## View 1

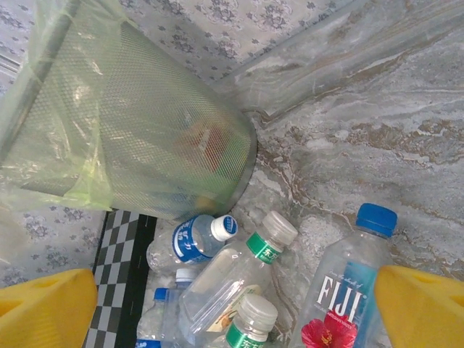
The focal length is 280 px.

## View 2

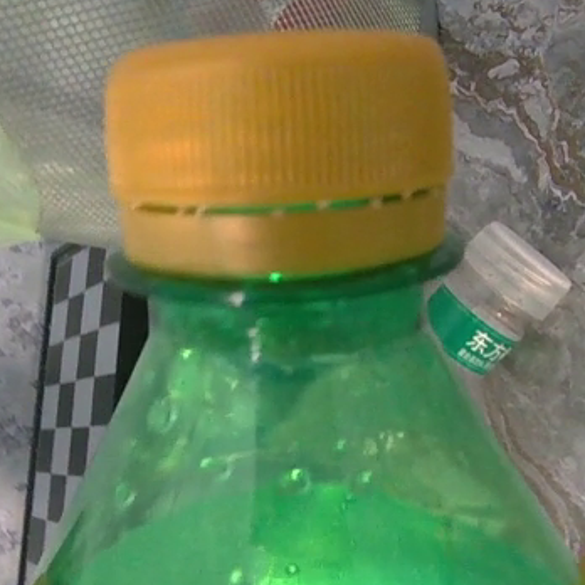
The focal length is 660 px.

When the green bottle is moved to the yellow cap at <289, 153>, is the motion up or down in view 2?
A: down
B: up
B
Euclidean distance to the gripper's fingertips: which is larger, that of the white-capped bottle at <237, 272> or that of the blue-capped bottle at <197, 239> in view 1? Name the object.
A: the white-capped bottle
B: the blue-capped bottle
B
